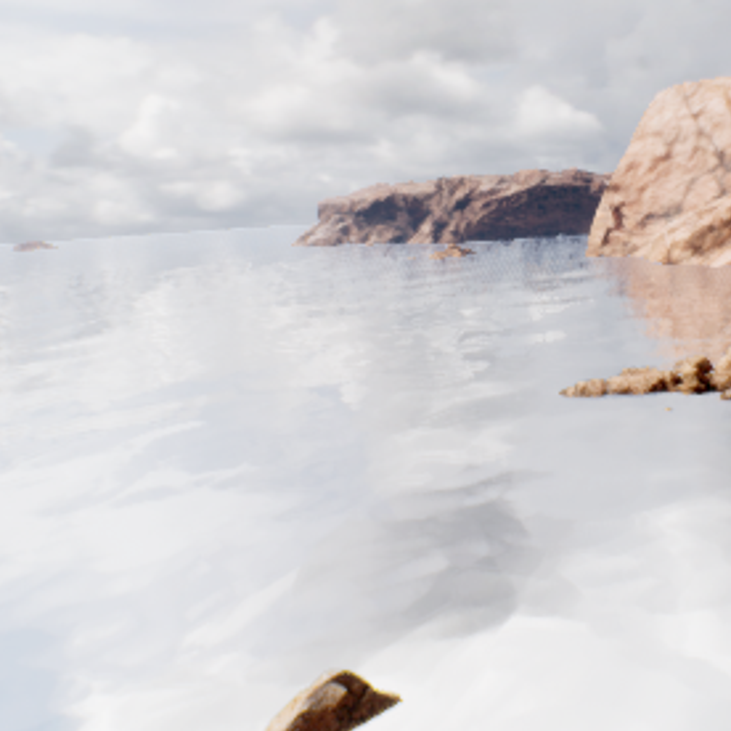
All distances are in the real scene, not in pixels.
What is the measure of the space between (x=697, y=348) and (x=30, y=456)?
36634 millimetres

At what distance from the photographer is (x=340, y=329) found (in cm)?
7360

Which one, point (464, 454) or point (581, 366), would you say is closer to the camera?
point (464, 454)

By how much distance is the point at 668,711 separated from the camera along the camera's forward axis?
17500 mm

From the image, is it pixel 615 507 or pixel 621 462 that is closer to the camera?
pixel 615 507

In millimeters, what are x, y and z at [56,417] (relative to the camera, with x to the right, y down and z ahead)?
(-15885, 2195, 51332)

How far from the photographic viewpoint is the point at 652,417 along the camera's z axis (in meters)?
37.6

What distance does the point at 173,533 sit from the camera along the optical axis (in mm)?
31259

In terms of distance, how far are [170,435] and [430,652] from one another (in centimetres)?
2572

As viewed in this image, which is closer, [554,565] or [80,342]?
[554,565]

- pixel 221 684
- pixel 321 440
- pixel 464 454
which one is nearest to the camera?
pixel 221 684

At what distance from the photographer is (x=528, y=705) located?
18580 millimetres

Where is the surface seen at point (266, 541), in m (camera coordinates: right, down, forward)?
(-2.76, 5.30, 29.42)

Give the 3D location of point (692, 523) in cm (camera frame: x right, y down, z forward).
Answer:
(1024, 485, 2595)

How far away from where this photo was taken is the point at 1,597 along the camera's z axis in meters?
28.1

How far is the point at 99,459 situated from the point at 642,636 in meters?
27.8

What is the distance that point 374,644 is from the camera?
22.0m

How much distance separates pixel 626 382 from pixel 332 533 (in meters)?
19.6

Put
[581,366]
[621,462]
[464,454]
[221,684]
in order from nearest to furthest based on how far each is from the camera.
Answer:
1. [221,684]
2. [621,462]
3. [464,454]
4. [581,366]

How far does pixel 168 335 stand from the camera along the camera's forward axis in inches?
3154

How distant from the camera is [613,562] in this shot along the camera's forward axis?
2421cm

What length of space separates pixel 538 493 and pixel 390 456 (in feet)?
26.4

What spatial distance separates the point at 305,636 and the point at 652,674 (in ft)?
28.1
